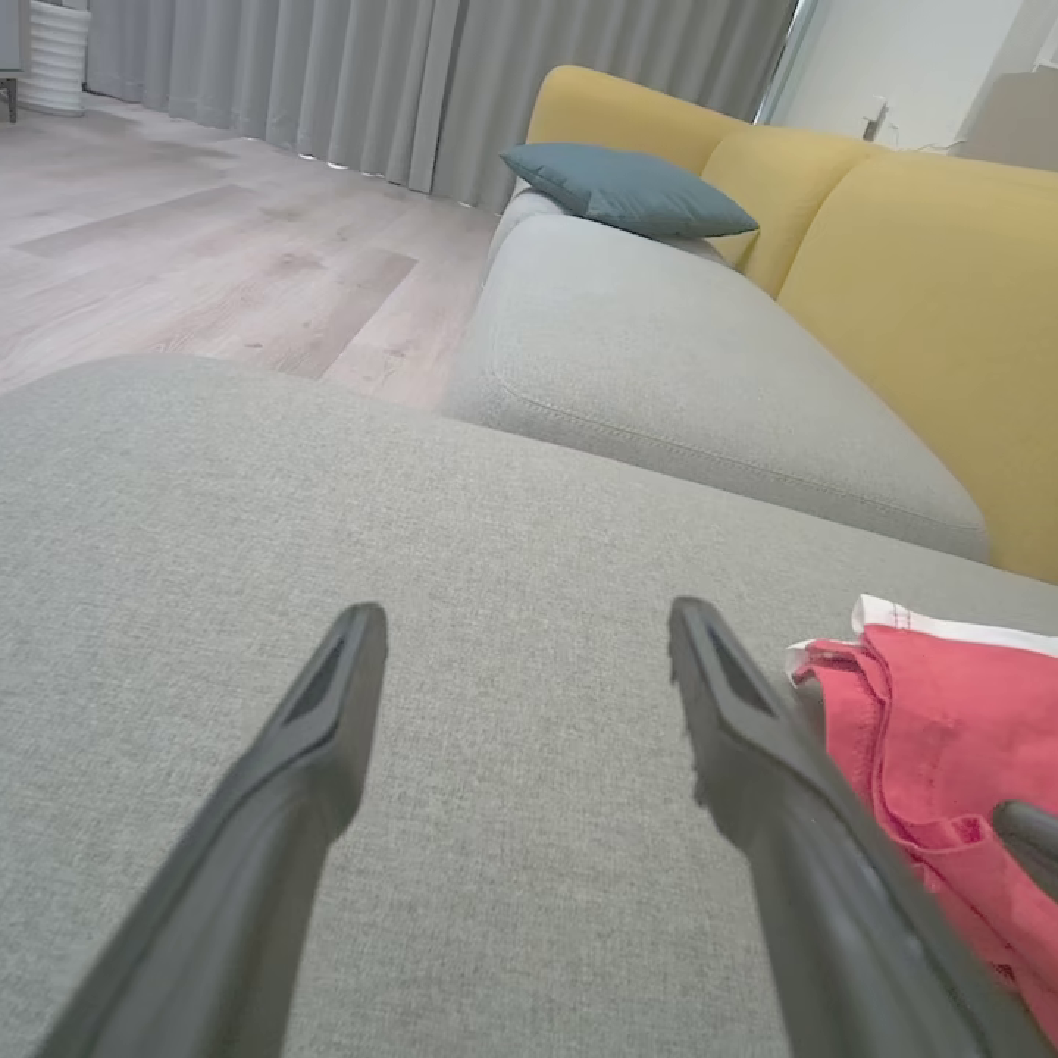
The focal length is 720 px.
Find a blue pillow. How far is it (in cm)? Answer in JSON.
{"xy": [623, 188], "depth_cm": 159.3}
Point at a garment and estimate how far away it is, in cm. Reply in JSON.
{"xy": [983, 714], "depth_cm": 23.0}
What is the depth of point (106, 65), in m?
3.238
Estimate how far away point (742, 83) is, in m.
3.235
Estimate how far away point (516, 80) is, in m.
3.260
